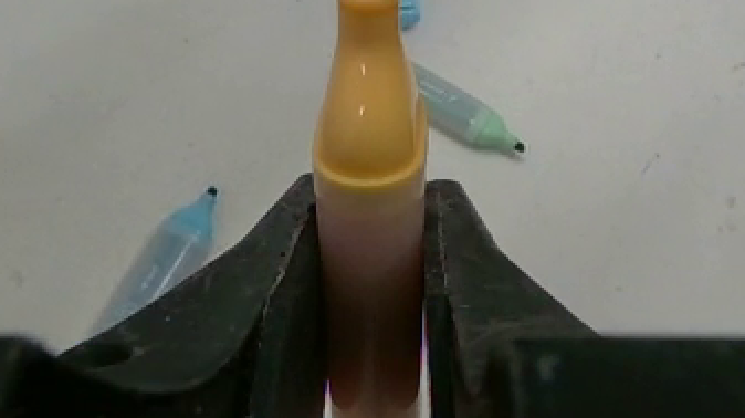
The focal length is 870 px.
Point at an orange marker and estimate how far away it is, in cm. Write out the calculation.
Position in the image: (372, 131)
Edges: (319, 236), (421, 236)
Size in the image = 421 - 319 = 102 px
Physical size ~ 1.3 cm
Depth = focal length * physical size / size in the image = 870 * 1.3 / 102 = 11.1 cm
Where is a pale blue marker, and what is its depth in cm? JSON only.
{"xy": [175, 253], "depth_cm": 38.0}
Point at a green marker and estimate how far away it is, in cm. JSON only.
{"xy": [456, 113], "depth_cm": 46.0}
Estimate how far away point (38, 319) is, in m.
0.363
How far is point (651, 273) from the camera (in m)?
0.450
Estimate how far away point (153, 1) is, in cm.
46.3
